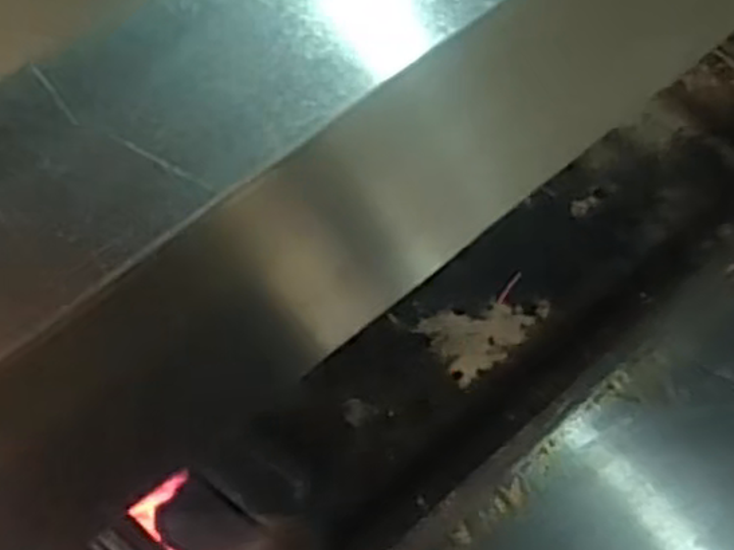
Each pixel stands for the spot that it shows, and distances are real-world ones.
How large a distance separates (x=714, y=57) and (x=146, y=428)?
1.704 ft

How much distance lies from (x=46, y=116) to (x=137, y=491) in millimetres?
487

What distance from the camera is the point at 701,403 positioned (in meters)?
0.747

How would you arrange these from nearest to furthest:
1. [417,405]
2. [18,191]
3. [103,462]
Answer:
[18,191]
[103,462]
[417,405]

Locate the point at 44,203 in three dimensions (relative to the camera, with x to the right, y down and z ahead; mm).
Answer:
(-53, -12, 171)

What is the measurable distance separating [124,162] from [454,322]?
576 millimetres

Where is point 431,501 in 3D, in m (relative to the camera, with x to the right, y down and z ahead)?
(0.042, 0.146, 0.604)

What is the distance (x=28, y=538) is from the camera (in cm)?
59.9

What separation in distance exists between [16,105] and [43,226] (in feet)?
0.065

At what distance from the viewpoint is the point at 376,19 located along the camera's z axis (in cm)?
18.5

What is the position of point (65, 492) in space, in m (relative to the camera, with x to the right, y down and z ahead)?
(-0.181, 0.135, 0.613)

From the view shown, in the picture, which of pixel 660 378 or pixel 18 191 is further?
pixel 660 378

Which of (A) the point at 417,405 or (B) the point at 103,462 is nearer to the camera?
(B) the point at 103,462

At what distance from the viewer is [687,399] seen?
0.753 metres

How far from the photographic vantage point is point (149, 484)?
0.623 m

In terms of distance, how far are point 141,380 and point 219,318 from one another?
0.203ft

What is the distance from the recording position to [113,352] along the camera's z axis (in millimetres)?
640

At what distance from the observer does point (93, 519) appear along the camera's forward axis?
611mm

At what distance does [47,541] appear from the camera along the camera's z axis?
60.1 cm

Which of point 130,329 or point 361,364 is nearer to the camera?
point 130,329

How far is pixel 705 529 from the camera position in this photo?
2.365 feet

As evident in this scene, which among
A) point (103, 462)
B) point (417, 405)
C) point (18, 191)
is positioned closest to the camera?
point (18, 191)

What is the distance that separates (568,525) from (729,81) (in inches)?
15.19
